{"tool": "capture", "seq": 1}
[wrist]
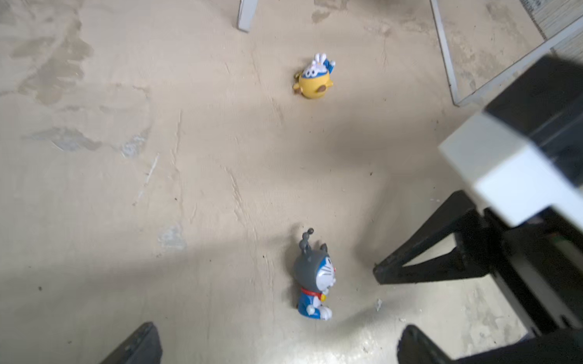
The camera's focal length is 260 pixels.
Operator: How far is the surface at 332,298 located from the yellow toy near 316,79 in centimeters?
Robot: 17.6
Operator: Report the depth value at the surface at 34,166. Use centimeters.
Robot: 16.2
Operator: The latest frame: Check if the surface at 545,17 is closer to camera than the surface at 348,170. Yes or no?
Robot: no
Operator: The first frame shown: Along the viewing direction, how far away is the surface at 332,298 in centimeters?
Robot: 20.2
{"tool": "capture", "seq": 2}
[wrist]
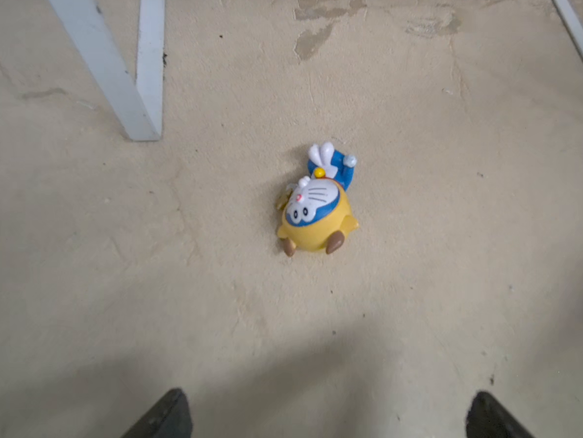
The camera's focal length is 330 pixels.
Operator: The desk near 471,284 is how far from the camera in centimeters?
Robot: 14.5
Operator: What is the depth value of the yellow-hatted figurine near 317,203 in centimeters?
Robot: 12.5
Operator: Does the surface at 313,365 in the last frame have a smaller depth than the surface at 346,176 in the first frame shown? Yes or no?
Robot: yes
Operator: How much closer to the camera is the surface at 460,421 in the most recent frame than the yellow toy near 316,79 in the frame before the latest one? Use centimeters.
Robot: 11.6
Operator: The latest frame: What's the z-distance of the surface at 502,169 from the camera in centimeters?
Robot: 16.9
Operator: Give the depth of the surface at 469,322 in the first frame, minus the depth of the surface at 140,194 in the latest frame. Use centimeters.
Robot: 8.7
